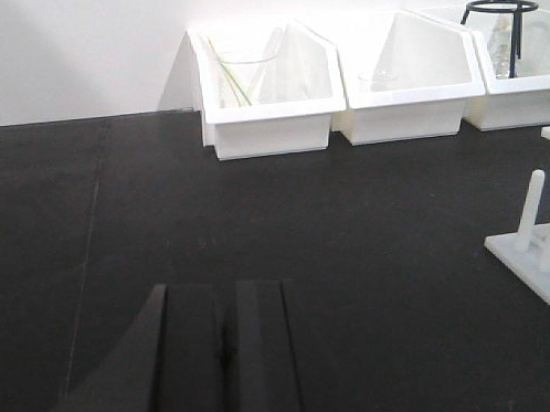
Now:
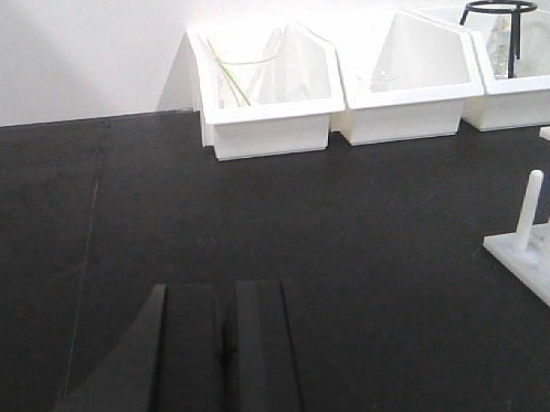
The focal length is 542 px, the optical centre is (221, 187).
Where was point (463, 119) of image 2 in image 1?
[464, 119]
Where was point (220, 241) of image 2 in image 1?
[220, 241]
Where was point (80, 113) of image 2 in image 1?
[80, 112]
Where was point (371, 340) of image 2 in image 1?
[373, 341]
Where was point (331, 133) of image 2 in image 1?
[332, 132]
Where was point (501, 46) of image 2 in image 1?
[503, 46]
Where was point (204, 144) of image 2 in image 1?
[205, 143]
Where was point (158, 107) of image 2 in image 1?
[159, 107]
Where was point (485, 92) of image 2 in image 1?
[486, 92]
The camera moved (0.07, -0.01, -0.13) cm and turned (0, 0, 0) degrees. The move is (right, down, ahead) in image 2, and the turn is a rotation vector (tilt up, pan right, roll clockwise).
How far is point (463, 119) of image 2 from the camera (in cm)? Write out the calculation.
In image 1: (464, 119)
Lens distortion: small
Without the rotation = (464, 119) rotated by (0, 0, 0) degrees = (464, 119)
Disparity in x = 464 - 463 = 1 px, too small to triangulate
Depth by eye: about 69.1 cm
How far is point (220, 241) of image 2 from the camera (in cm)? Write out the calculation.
In image 1: (220, 241)
Lens distortion: small
Without the rotation = (220, 241) rotated by (0, 0, 0) degrees = (220, 241)
Disparity in x = 220 - 220 = 0 px, too small to triangulate
Depth by eye: about 47.4 cm
